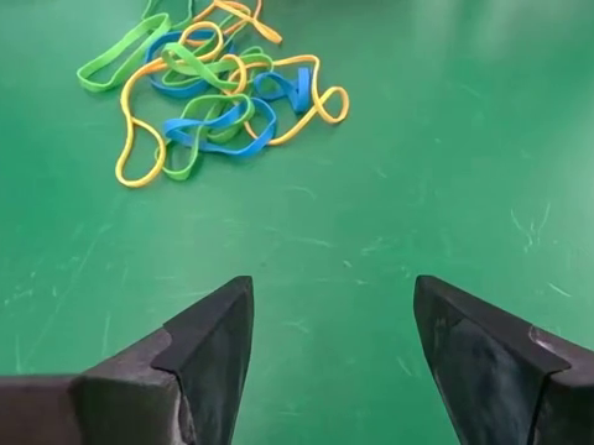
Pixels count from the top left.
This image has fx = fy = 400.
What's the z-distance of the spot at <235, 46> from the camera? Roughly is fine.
The camera is separated from the spot at <235, 46> by 0.28 metres.
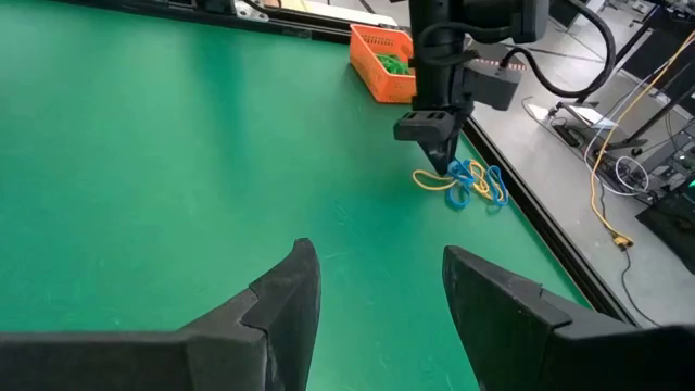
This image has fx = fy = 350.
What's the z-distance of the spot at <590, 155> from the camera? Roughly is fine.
The camera is separated from the spot at <590, 155> by 2.57 metres.
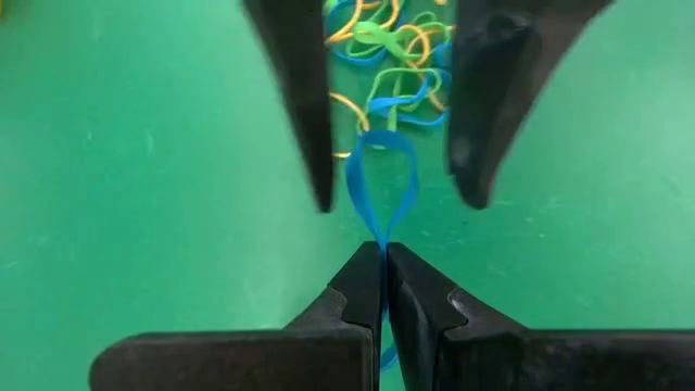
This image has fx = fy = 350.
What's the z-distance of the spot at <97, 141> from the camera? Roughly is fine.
The camera is separated from the spot at <97, 141> by 0.25 metres.
